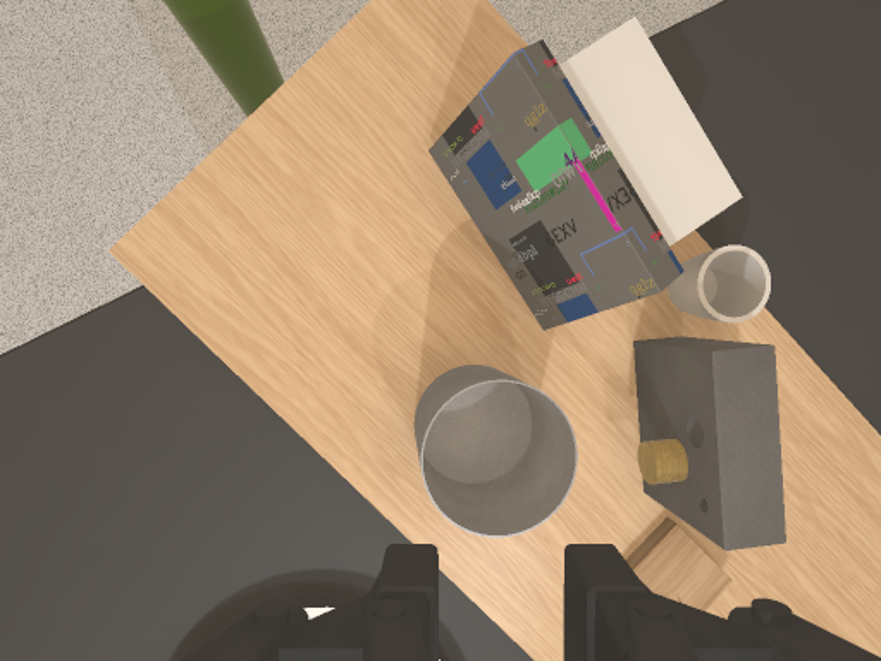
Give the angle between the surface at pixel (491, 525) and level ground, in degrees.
approx. 89 degrees
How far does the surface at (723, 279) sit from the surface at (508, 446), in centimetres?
approx. 17.6 centimeters
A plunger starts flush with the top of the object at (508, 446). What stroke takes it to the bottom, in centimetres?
approx. 8.1 centimeters
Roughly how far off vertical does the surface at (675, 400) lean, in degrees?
approx. 0 degrees
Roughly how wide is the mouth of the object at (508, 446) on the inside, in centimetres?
approx. 7.6 centimeters
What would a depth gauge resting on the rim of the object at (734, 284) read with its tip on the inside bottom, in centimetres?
approx. 4.2 centimeters
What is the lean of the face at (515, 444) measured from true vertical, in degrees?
approx. 89 degrees
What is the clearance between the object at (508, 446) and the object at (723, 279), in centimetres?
approx. 10.9 centimeters
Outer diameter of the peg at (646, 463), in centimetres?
approx. 2.4 centimeters
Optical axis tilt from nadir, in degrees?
approx. 6 degrees
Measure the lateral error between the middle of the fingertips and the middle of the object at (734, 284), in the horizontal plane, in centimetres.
approx. 19.5 centimeters
